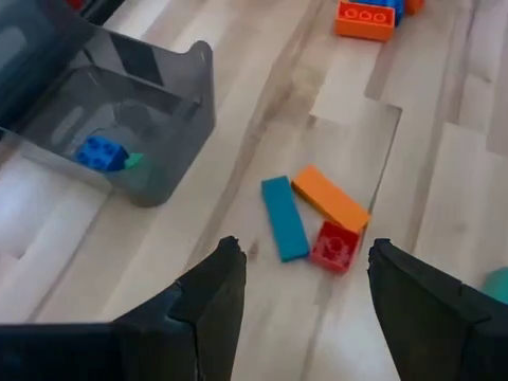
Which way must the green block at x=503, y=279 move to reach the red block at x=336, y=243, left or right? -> Left
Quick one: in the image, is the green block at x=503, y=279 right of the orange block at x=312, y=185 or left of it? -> Right
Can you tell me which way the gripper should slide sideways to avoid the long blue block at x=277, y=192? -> Right
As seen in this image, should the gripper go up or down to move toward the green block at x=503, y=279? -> Down
